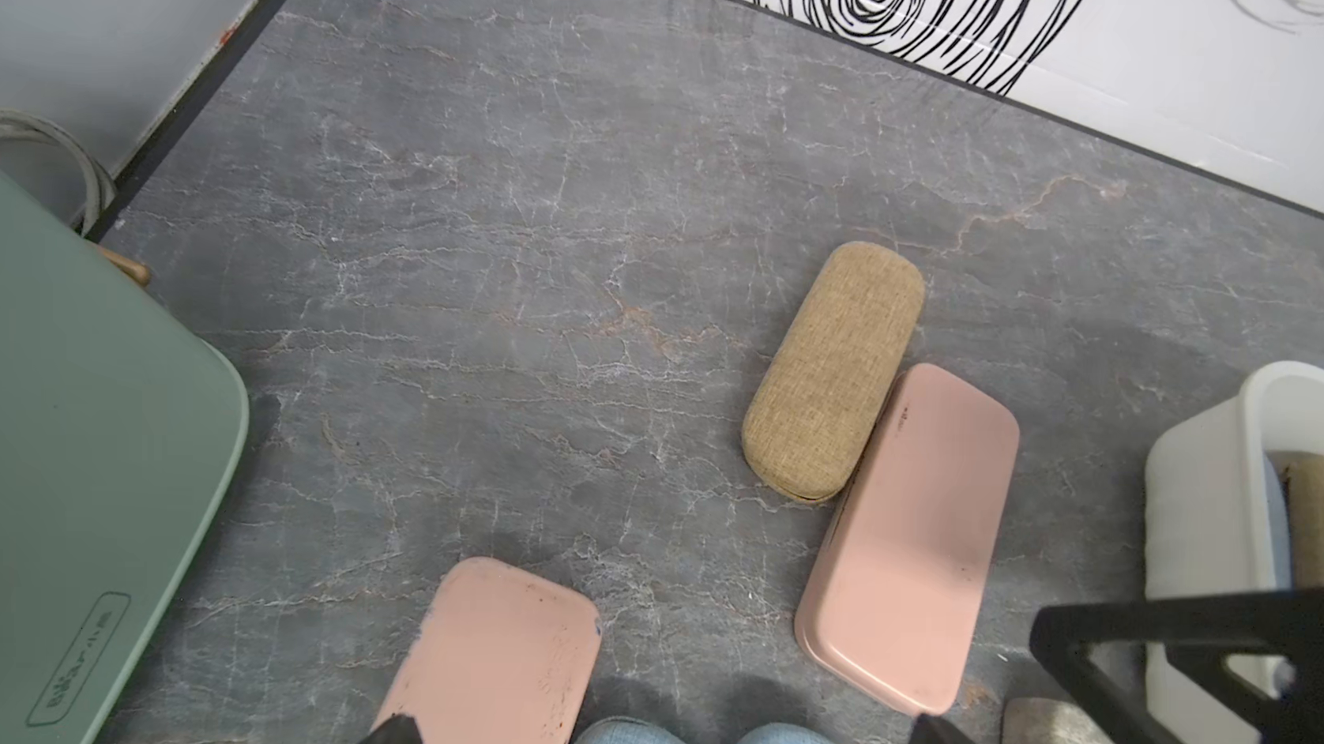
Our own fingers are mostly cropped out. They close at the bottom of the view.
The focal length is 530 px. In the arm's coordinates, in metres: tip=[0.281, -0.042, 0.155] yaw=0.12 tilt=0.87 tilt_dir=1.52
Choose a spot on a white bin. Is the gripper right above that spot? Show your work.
White bin: pixel (1297, 411)
Going straight down, the gripper lands at: (600, 690)
Gap right in the picture ≈ 0.371 m
Gap up in the picture ≈ 0.130 m
Picture right, in the arm's axes = (cos(yaw), sin(yaw)) = (cos(0.12), sin(0.12)) = (0.993, 0.120)
Picture up, in the arm's axes = (-sin(yaw), cos(yaw)) = (-0.120, 0.993)
Move = gap right × picture right + gap up × picture up = 0.371 × (0.993, 0.120) + 0.130 × (-0.120, 0.993) = (0.353, 0.174) m
Target = tip + move = (0.281, -0.042) + (0.353, 0.174) = (0.634, 0.132) m
Length of the move = √(0.353² + 0.174²) = 0.394 m
Lined up (within 0.02 m)? 0.394 ≥ 0.02, so no
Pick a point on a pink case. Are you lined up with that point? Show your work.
Pink case: pixel (886, 614)
Going straight down, the gripper lands at: (600, 690)
Gap right in the picture ≈ 0.124 m
Gap up in the picture ≈ 0.029 m
Picture right, in the arm's axes = (cos(yaw), sin(yaw)) = (cos(0.12), sin(0.12)) = (0.993, 0.120)
Picture up, in the arm's axes = (-sin(yaw), cos(yaw)) = (-0.120, 0.993)
Move = gap right × picture right + gap up × picture up = 0.124 × (0.993, 0.120) + 0.029 × (-0.120, 0.993) = (0.120, 0.044) m
Target = tip + move = (0.281, -0.042) + (0.120, 0.044) = (0.401, 0.002) m
Length of the move = √(0.120² + 0.044²) = 0.128 m
Lined up (within 0.02 m)? 0.128 ≥ 0.02, so no
